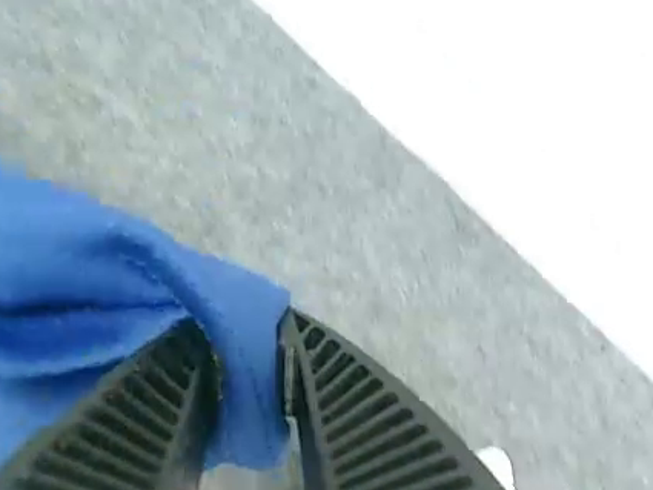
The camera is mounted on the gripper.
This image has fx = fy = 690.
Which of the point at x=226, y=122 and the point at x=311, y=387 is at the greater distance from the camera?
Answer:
Of the point at x=226, y=122 and the point at x=311, y=387, the more remote from the camera is the point at x=226, y=122.
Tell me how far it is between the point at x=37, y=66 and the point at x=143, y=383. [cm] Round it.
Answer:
distance from the point at x=37, y=66 to the point at x=143, y=383 is roughly 36 cm
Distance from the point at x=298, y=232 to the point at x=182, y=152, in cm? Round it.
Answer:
The distance of the point at x=182, y=152 from the point at x=298, y=232 is about 10 cm.
